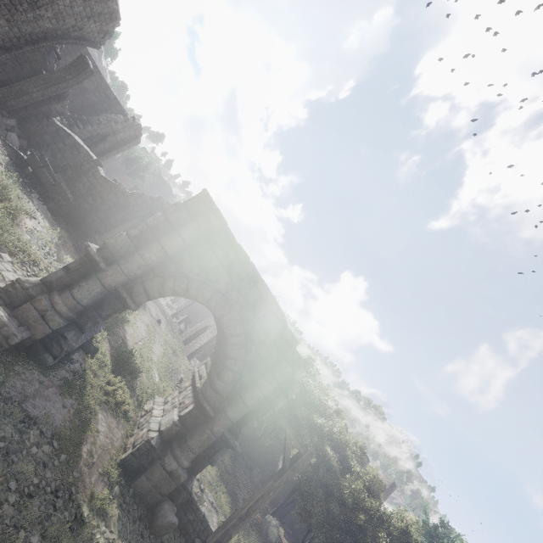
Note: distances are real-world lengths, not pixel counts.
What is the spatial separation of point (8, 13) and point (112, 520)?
58.5 feet

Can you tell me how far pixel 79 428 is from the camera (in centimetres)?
710

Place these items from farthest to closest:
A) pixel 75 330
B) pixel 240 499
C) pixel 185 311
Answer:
pixel 185 311 > pixel 240 499 > pixel 75 330

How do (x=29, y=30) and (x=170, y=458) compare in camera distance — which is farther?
(x=29, y=30)

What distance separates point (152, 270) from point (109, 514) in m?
6.15

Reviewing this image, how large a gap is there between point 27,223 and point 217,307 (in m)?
8.38

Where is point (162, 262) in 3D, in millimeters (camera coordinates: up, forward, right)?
(276, 8398, -3372)

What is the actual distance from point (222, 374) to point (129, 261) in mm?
4548

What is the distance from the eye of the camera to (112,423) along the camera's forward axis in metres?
8.30

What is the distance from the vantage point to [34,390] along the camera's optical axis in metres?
6.46

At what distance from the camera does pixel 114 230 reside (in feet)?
51.9

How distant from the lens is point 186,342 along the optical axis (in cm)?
3438

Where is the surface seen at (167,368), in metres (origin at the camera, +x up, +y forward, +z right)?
(-6.46, 18.05, -6.91)

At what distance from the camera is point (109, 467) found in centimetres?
725

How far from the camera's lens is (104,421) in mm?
8078

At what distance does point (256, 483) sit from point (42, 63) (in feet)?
116

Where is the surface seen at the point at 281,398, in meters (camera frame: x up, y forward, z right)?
(-4.44, 9.51, 0.34)

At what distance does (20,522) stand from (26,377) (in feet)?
10.2

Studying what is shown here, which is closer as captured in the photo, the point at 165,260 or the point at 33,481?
the point at 33,481

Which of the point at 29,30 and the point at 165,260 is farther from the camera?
the point at 29,30

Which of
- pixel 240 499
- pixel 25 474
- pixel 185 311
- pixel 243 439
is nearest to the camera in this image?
pixel 25 474

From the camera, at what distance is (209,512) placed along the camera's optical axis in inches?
391

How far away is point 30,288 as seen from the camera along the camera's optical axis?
713cm
